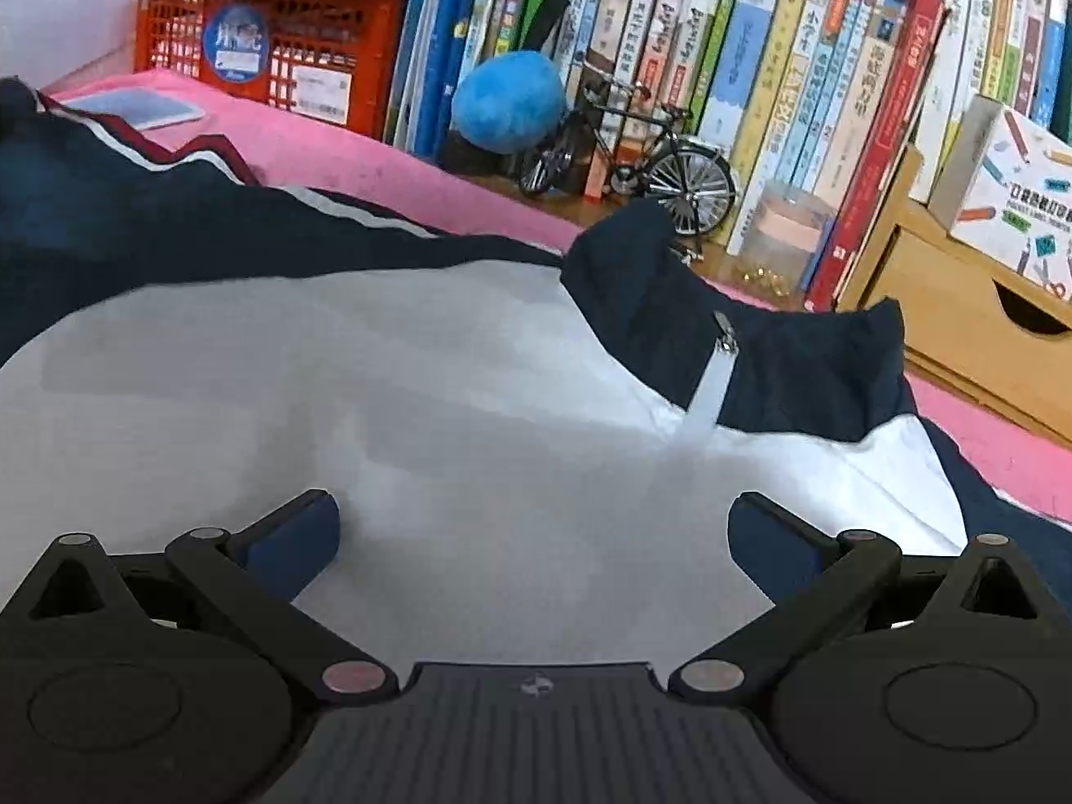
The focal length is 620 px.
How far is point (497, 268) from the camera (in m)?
0.282
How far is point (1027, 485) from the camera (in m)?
0.268
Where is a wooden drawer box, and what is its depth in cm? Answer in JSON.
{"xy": [1050, 374], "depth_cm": 30.6}
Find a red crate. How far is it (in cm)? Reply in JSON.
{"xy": [334, 24], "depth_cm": 41.0}
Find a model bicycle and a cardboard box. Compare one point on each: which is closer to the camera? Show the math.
Model bicycle: pixel (678, 172), depth ≈ 40.8 cm
Cardboard box: pixel (1013, 194), depth ≈ 28.6 cm
Comparison: 28.6 < 40.8
Closer to the camera: cardboard box
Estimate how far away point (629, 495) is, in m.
0.193
